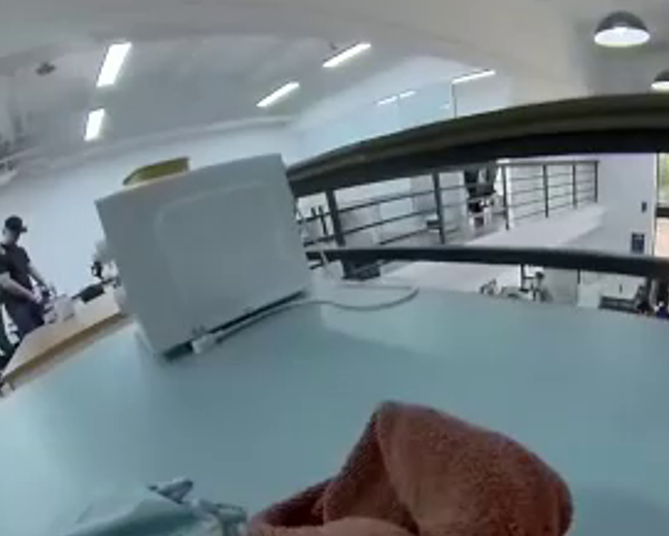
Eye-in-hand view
The camera is separated from the spot at (x=225, y=463) by 300 mm.
Between the spot at (x=238, y=184) and the spot at (x=336, y=371), the more distant from the lens is the spot at (x=238, y=184).
Between the spot at (x=322, y=332) and the spot at (x=573, y=463), the object deeper in the scene is the spot at (x=322, y=332).
Measured point to point, the spot at (x=336, y=371) and the spot at (x=573, y=463) are 271 mm apart.
The depth of the spot at (x=667, y=270) is 379 mm.
